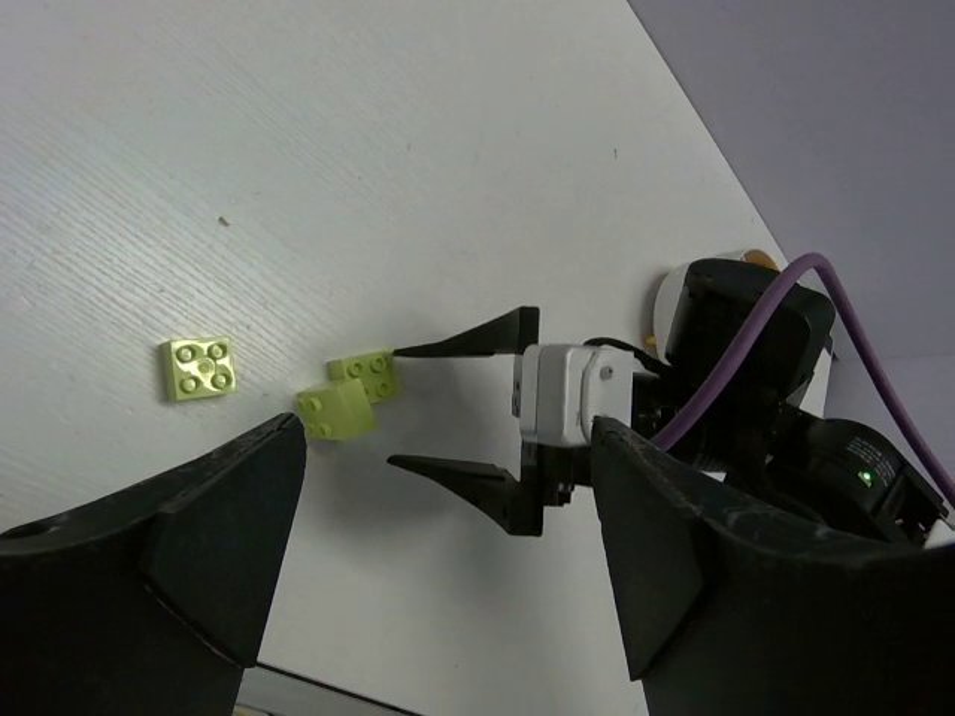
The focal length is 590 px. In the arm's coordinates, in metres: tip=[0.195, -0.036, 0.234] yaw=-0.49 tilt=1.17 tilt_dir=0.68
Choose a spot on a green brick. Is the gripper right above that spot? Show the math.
Green brick: pixel (336, 409)
Spot straight below the gripper: (181, 433)
Gap right in the picture ≈ 0.073 m
Gap up in the picture ≈ 0.015 m
Picture right, in the arm's axes = (cos(yaw), sin(yaw)) = (cos(-0.49), sin(-0.49)) = (0.882, -0.471)
Picture up, in the arm's axes = (-sin(yaw), cos(yaw)) = (0.471, 0.882)
Move = gap right × picture right + gap up × picture up = 0.073 × (0.882, -0.471) + 0.015 × (0.471, 0.882) = (0.071, -0.021) m
Goal = tip + move = (0.195, -0.036) + (0.071, -0.021) = (0.266, -0.057) m
Distance to move = √(0.071² + (-0.021)²) = 0.074 m
Lined up (within 0.02 m)? 0.074 ≥ 0.02, so no
